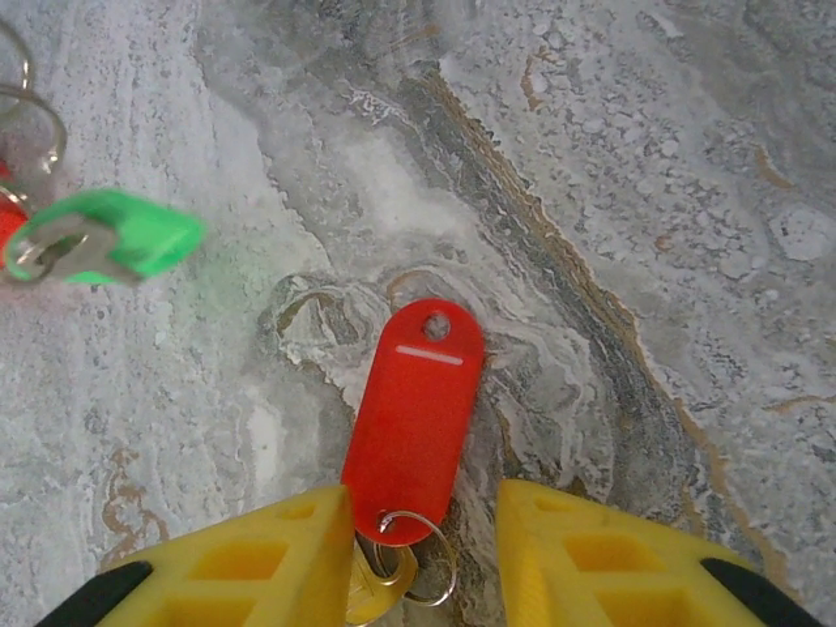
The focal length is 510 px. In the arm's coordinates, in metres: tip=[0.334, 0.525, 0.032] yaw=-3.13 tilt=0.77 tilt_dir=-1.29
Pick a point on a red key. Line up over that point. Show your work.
Red key: at (410, 399)
Spot straight below the gripper: (426, 506)
Gap right in the picture ≈ -0.002 m
Gap up in the picture ≈ 0.020 m
Picture right, in the arm's axes = (cos(yaw), sin(yaw)) = (cos(-3.13), sin(-3.13)) = (-1.000, -0.012)
Picture up, in the arm's axes = (-sin(yaw), cos(yaw)) = (0.012, -1.000)
Move = gap right × picture right + gap up × picture up = -0.002 × (-1.000, -0.012) + 0.020 × (0.012, -1.000) = (0.002, -0.020) m
Goal = tip + move = (0.334, 0.525) + (0.002, -0.020) = (0.336, 0.505) m
Length of the move = √(0.002² + (-0.020)²) = 0.02010 m
Lined up before moving (within 0.02 m)? 0.02010 ≥ 0.02, so no
